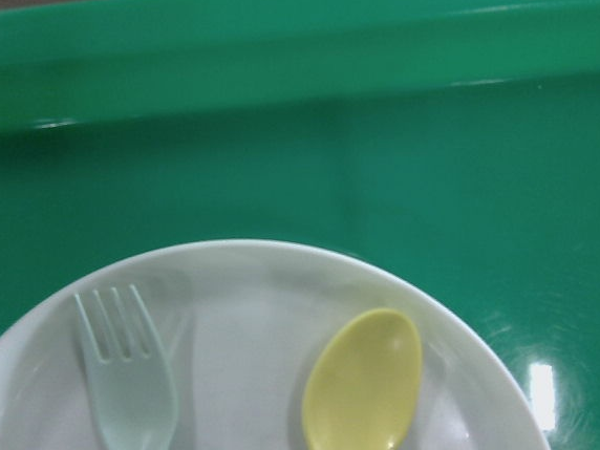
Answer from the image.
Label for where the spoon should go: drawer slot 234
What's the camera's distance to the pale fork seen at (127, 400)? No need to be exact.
approximately 6 inches
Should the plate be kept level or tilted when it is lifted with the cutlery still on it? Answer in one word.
Level
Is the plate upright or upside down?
Upright, facing up
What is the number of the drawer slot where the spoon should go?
The spoon should go in drawer slot 234.
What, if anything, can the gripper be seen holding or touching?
No gripper is visible in the photo, so it can't be seen holding or touching anything.
